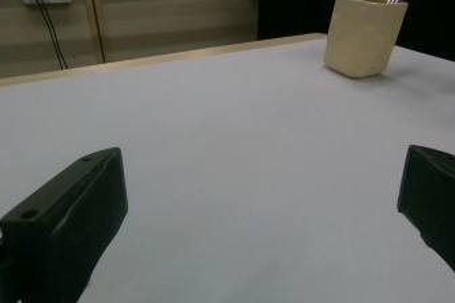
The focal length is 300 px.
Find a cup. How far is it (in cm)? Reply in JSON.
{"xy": [365, 19], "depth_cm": 40.5}
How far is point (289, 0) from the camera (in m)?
1.34
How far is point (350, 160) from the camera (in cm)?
27.8
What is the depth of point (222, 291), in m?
0.17
